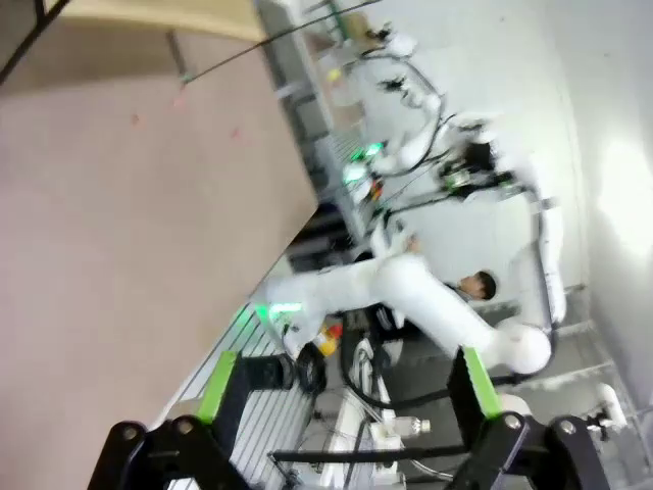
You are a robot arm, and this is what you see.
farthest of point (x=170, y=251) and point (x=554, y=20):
point (x=554, y=20)
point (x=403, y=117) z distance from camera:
331 centimeters
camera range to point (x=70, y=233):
32 centimeters
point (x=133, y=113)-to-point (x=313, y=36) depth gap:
140 centimeters
